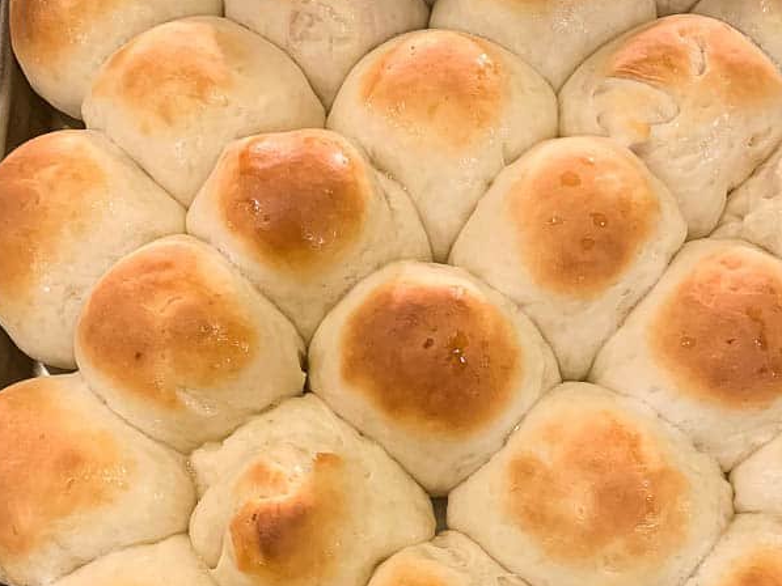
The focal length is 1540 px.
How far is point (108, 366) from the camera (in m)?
0.479
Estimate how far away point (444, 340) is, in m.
0.467
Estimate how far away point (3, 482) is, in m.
0.483
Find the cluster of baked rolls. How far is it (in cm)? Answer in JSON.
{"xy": [484, 327], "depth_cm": 47.0}
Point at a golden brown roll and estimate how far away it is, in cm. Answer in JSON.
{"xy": [595, 508], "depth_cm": 46.0}
